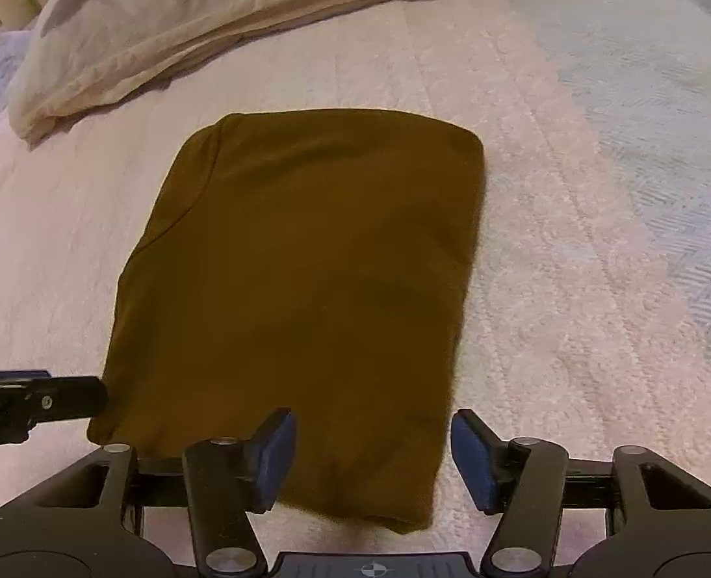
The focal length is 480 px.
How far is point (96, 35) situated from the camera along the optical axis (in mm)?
479

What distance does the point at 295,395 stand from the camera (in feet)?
0.769

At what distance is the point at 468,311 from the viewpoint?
251 mm

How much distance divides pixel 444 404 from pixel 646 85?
0.289m

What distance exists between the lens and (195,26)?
0.470 metres

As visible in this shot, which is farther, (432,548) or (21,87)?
(21,87)

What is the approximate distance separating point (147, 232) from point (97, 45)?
361 mm

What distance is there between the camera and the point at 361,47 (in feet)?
1.394

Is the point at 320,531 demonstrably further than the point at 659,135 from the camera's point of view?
No

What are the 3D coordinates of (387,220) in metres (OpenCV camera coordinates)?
(0.018, -0.038, 0.265)

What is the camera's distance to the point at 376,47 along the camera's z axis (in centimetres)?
41.7

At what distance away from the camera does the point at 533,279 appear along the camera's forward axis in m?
0.248

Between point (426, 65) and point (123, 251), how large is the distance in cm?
30.2

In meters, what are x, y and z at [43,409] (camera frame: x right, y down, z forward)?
(-0.121, 0.046, 0.154)

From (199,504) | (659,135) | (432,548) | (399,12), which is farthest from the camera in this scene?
(399,12)

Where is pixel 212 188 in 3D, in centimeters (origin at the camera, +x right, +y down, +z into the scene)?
(-9.7, -6.8, 31.3)

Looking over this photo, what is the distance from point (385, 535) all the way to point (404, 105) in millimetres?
302

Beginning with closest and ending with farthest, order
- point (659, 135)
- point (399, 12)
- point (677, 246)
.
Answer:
point (677, 246) < point (659, 135) < point (399, 12)

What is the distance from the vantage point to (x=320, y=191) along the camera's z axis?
0.940ft

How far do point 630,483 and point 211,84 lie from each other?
0.527 meters

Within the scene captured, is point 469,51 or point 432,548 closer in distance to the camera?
point 432,548

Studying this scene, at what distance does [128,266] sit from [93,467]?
0.255 meters

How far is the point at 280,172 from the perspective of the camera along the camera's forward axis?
301 millimetres
